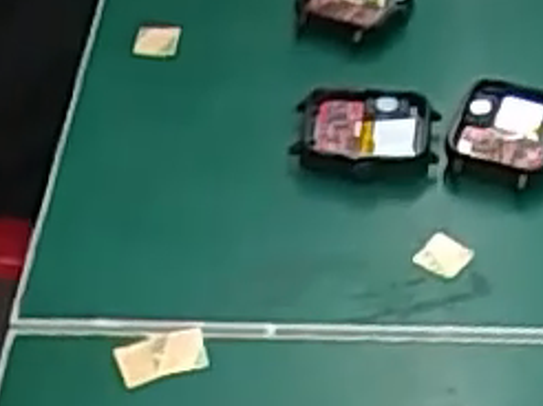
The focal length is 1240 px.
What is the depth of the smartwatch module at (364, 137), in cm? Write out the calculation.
Edge pixels: (288, 151), (436, 156)
True size ≈ 5.1 cm
Size in the image = √((436 − 288)² + (156 − 151)²) = 148 px
Depth = focal length × true size / size in the image = 1240 × 5.1 / 148 = 42.7 cm
